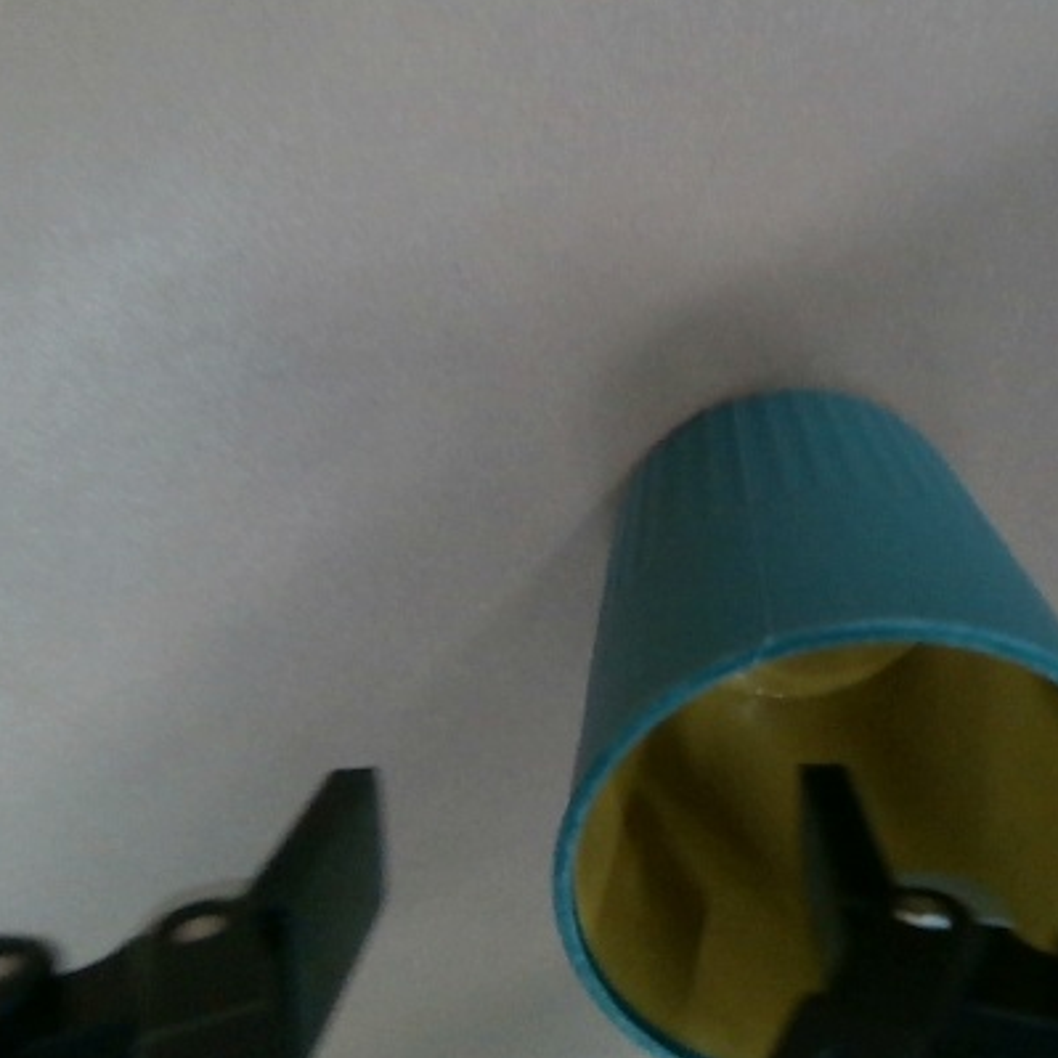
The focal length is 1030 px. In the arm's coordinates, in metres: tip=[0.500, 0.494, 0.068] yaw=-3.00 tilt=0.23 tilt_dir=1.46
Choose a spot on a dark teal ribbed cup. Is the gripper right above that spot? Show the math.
Dark teal ribbed cup: at (807, 539)
Where the gripper would land: (588, 807)
Gap right in the image ≈ 0.032 m
Gap up in the image ≈ 0.049 m
Image right, in the arm's axes = (cos(yaw), sin(yaw)) = (cos(-3.00), sin(-3.00)) = (-0.990, -0.141)
Image up, in the arm's axes = (-sin(yaw), cos(yaw)) = (0.141, -0.990)
Move = gap right × image right + gap up × image up = 0.032 × (-0.990, -0.141) + 0.049 × (0.141, -0.990) = (-0.025, -0.053) m
Goal = tip + move = (0.500, 0.494) + (-0.025, -0.053) = (0.475, 0.441) m
Distance to move = √((-0.025)² + (-0.053)²) = 0.059 m
Lined up (within 0.02 m)? 0.059 ≥ 0.02, so no
